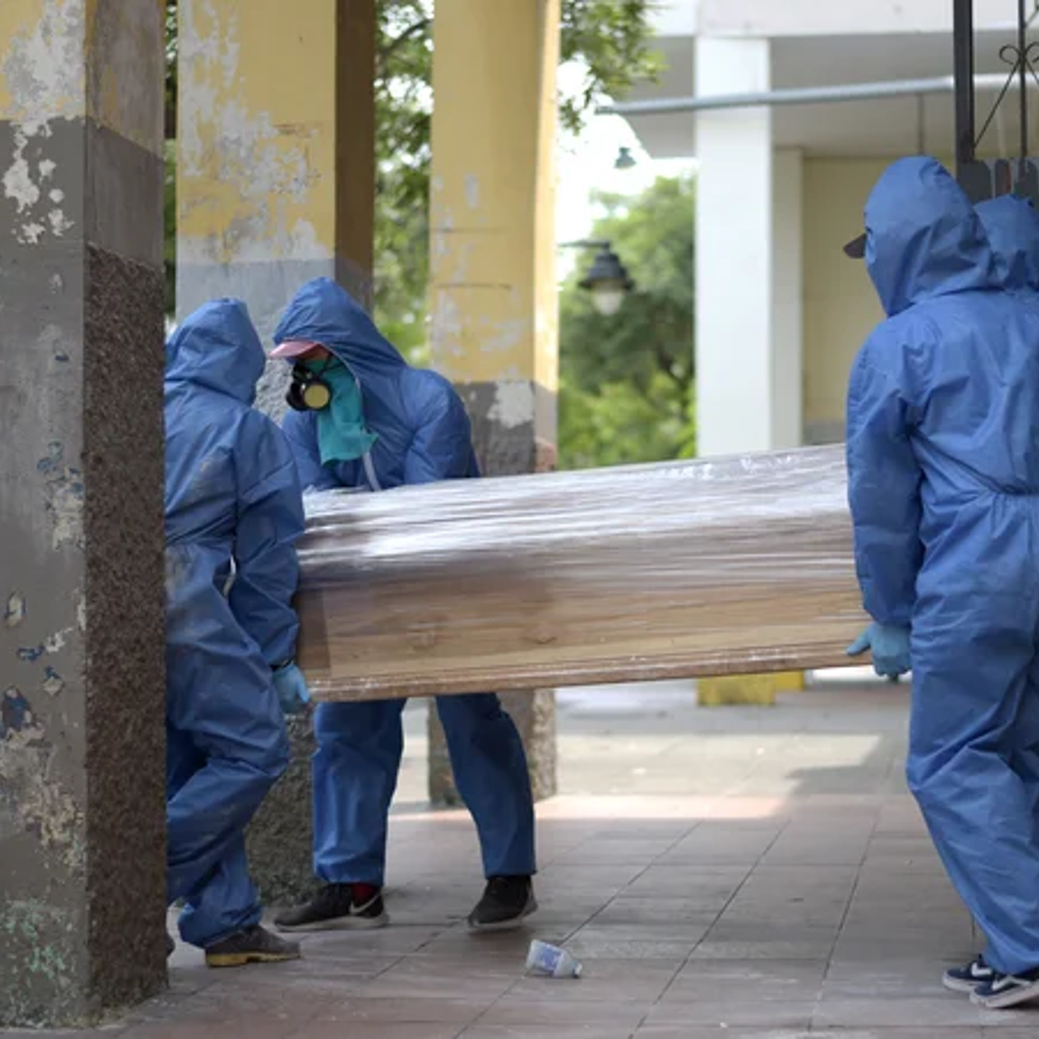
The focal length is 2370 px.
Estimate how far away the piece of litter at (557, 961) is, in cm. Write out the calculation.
Edges: (526, 954), (582, 969)
Physical size: about 15.5 cm
Size in pixels = sqrt((582 - 526)^2 + (969 - 954)^2) = 58 px
Distance = focal length * physical size / size in pixels = 2370 * 15.5 / 58 = 633.4 cm
